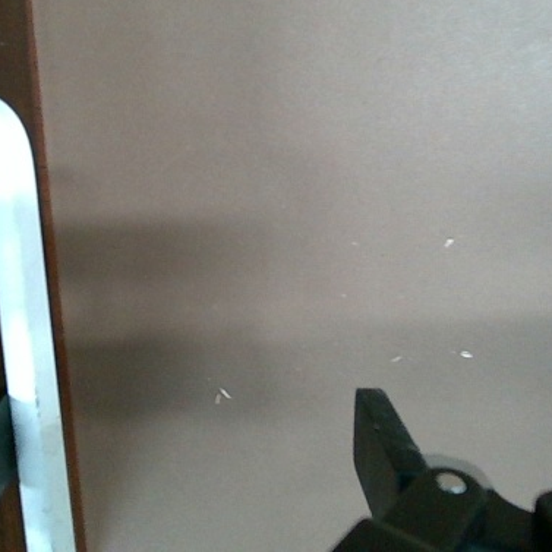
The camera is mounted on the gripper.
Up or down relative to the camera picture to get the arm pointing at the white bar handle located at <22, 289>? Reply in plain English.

Up, in the camera frame.

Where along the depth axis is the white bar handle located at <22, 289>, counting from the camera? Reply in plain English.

That's 13.2cm.

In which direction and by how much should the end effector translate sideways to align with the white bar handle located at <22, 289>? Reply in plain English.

Just about 3.6cm to the left.

